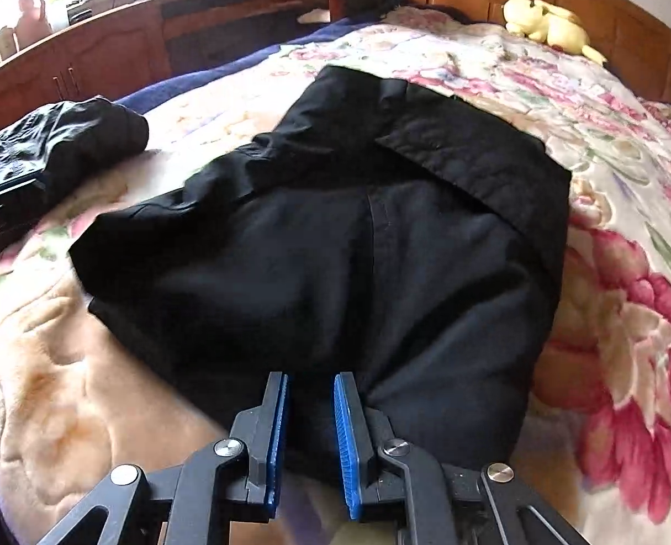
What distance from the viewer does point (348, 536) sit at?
121 millimetres

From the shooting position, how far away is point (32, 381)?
14.7cm

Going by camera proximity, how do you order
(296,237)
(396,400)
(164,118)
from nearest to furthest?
1. (396,400)
2. (296,237)
3. (164,118)

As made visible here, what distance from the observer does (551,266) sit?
0.170m

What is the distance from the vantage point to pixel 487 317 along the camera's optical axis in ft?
0.468

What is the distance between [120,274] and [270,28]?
5.243 feet

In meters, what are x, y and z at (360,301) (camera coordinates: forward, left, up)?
(0.157, -0.011, -0.013)

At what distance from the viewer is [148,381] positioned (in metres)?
0.169

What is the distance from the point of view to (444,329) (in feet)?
0.474

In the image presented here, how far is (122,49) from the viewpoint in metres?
0.802

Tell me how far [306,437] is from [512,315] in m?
0.105

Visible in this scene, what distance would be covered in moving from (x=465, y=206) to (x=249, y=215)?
12.3 centimetres

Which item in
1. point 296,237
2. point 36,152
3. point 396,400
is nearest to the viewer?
point 396,400

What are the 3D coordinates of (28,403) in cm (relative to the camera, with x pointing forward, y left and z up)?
(13.6, 18.9, -7.9)

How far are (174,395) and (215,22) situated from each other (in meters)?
1.452

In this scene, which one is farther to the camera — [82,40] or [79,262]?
[82,40]

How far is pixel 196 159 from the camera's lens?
1.228 ft

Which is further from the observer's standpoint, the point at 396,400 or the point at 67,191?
the point at 67,191

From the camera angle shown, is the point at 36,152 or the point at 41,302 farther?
the point at 36,152

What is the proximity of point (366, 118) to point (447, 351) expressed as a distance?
153 mm

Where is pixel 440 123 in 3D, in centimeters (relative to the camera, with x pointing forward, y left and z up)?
(21.2, -7.3, 10.2)

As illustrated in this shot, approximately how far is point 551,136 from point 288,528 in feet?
1.882

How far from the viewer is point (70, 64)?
2.174 feet
